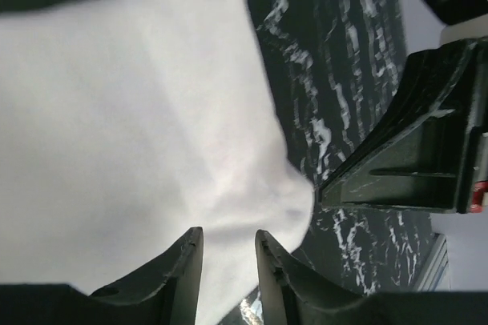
the white cloth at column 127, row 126 lateral position vs fingertips (millimetres; count right as positive):
-52
gripper advance needed to reach the white cloth (millimetres):
48
